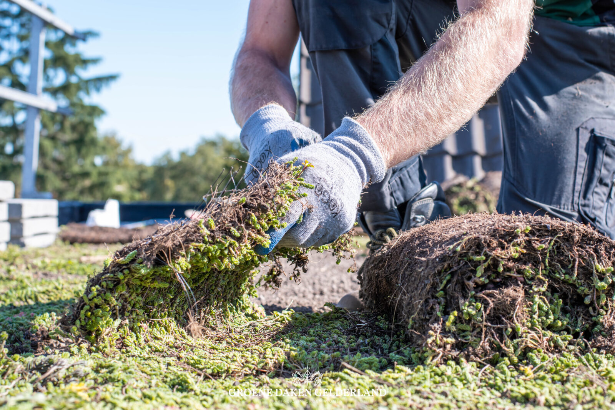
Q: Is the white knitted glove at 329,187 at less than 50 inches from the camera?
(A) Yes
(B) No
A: A
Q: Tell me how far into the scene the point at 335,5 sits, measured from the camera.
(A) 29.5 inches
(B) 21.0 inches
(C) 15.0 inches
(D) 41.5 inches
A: A
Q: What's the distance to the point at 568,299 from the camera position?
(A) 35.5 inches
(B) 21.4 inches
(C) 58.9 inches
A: B
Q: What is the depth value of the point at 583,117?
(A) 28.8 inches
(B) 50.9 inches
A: A
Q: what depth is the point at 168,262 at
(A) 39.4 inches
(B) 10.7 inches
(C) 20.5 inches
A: C
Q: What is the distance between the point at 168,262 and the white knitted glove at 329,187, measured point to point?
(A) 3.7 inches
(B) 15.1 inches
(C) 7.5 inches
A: C
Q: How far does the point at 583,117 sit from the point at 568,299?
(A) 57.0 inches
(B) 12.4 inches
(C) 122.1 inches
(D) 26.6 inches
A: B
